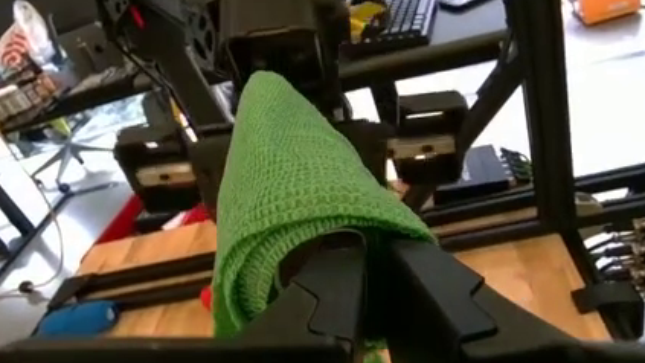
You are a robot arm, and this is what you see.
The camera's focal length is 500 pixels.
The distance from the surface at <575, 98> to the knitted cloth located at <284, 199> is 243 centimetres.
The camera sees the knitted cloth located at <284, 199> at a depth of 10 centimetres.
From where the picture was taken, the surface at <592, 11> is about 272 centimetres away.
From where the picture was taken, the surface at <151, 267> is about 77 centimetres away.
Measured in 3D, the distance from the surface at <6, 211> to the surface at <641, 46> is 358 centimetres.
